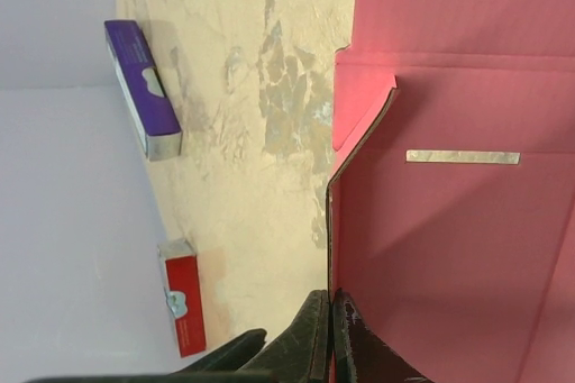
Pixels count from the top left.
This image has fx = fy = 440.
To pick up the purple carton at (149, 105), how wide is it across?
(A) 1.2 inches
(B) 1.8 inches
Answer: B
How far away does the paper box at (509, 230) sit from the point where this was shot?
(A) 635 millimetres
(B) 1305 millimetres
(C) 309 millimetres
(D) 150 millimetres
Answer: D
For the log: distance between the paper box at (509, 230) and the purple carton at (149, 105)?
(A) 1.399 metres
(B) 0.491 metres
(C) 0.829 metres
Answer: B
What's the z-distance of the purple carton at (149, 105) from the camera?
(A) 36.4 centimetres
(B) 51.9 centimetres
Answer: B
